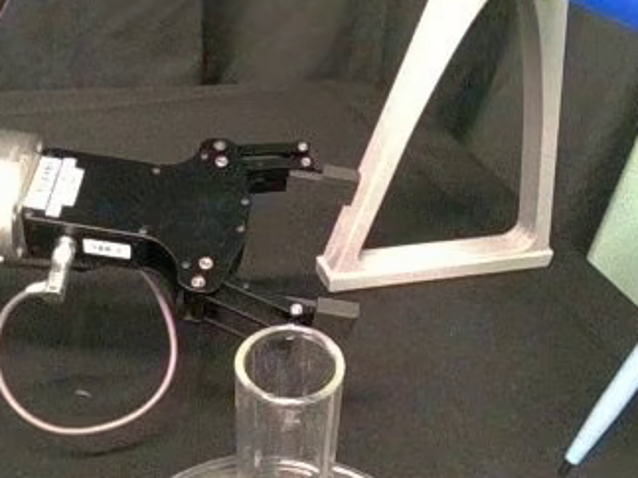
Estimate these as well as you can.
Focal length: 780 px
| the spot at pixel (577,358) range from camera (cm) | 48 |
| measured depth of the spot at pixel (332,153) (cm) | 69 |
| the spot at pixel (190,273) z distance from camera (cm) | 32 |
| range to the spot at pixel (291,322) (cm) | 33 |
| depth to the spot at pixel (267,439) (cm) | 13 |
| estimated depth of the spot at pixel (427,386) (cm) | 44 |
